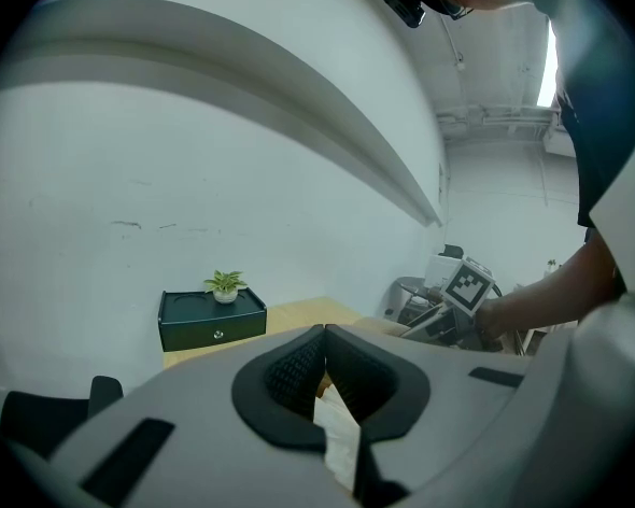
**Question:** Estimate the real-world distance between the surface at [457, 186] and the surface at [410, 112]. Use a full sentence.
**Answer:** The direct distance between the surface at [457, 186] and the surface at [410, 112] works out to 2532 millimeters.

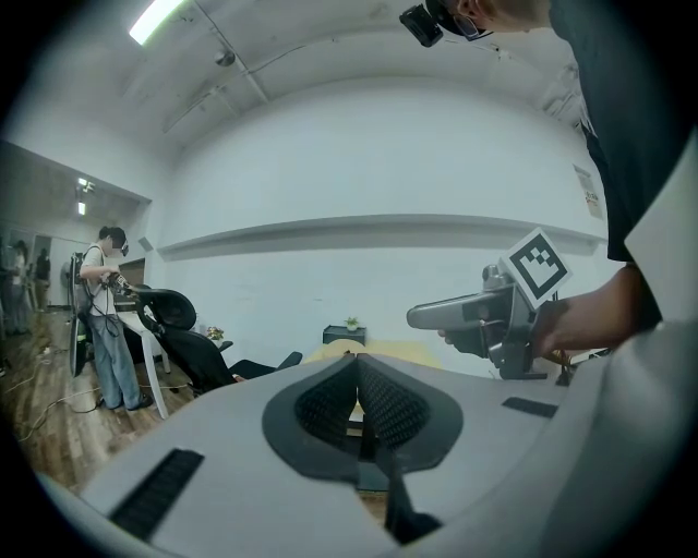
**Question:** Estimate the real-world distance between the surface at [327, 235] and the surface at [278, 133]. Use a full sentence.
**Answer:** The direct distance between the surface at [327, 235] and the surface at [278, 133] works out to 1055 millimeters.

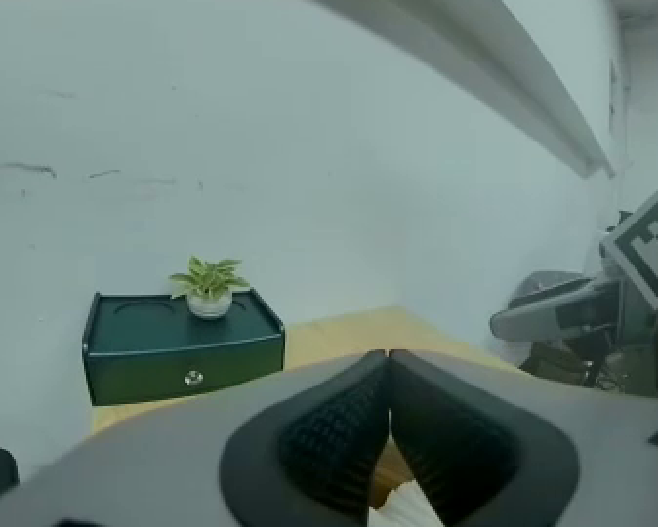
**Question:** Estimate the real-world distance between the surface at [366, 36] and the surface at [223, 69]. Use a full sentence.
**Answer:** The direct distance between the surface at [366, 36] and the surface at [223, 69] works out to 294 millimeters.

